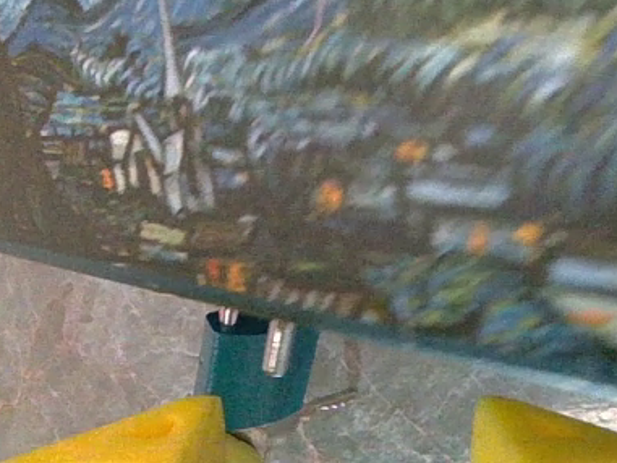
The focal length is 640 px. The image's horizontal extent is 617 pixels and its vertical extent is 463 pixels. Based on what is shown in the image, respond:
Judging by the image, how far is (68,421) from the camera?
27.6 centimetres

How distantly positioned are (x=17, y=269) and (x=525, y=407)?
24.3cm

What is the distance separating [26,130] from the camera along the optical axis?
3.81 inches

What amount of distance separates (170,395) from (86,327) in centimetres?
5.0

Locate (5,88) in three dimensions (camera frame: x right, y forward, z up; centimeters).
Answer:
(-4.6, 9.7, 2.2)

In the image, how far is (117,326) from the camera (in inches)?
9.21

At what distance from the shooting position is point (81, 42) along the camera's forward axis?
8.4 centimetres

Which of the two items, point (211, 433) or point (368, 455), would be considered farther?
point (368, 455)

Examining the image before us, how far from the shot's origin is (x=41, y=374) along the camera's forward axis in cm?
28.3

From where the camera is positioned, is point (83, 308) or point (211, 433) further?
point (83, 308)

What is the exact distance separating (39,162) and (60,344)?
187 millimetres

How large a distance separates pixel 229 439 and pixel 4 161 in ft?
0.239

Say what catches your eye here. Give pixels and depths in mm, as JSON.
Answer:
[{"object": "padlock", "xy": [246, 363], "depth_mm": 130}]

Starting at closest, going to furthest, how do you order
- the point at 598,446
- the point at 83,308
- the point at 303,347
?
the point at 598,446 → the point at 303,347 → the point at 83,308

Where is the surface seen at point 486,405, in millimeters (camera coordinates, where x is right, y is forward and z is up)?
(25, 87, -24)

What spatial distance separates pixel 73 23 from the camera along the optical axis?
8.4 centimetres

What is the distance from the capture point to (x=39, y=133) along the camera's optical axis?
0.095m

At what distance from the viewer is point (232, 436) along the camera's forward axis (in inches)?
5.49
